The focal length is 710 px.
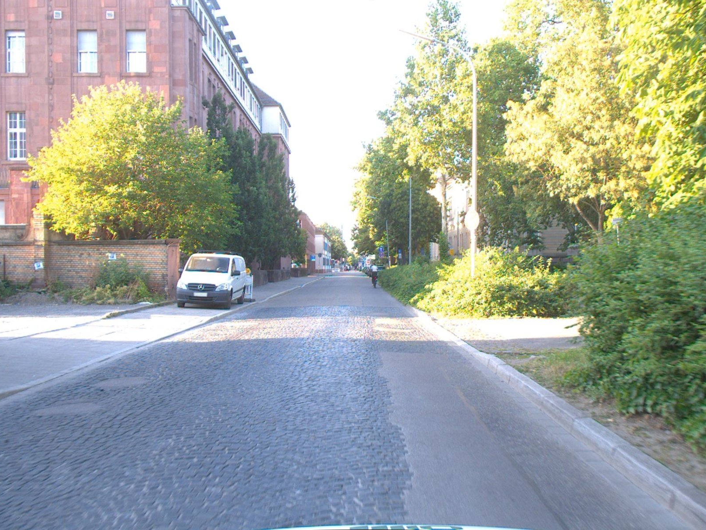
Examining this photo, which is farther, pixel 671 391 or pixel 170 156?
pixel 170 156

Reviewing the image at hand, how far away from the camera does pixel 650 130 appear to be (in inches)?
524

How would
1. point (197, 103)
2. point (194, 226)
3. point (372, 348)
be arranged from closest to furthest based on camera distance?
point (372, 348)
point (194, 226)
point (197, 103)

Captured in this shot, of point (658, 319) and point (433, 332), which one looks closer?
point (658, 319)

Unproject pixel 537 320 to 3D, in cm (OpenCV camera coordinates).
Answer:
(459, 132, 1762)

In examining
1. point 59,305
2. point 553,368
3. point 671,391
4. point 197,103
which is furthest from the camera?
point 197,103

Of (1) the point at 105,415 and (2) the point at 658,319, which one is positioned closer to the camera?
(2) the point at 658,319

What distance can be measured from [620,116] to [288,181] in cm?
4699

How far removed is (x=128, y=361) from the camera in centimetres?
1171

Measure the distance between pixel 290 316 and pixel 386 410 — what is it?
13.9m

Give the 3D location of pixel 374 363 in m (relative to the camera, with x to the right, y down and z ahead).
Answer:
(0.32, 1.39, 10.62)

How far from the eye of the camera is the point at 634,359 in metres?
6.91

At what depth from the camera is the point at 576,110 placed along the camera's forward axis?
88.4ft

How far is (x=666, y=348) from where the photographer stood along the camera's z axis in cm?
617

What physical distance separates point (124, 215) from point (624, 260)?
2273cm

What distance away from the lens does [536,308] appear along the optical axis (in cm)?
2047

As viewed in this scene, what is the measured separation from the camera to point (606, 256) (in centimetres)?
821

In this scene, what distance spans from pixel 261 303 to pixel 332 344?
54.4 ft

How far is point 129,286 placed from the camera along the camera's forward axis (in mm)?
26617

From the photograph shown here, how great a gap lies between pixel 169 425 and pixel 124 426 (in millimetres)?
439

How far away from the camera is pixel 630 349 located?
24.9ft

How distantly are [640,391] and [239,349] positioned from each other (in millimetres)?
7422

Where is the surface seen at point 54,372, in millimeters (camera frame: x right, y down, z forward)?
(-4290, 1478, 10339)
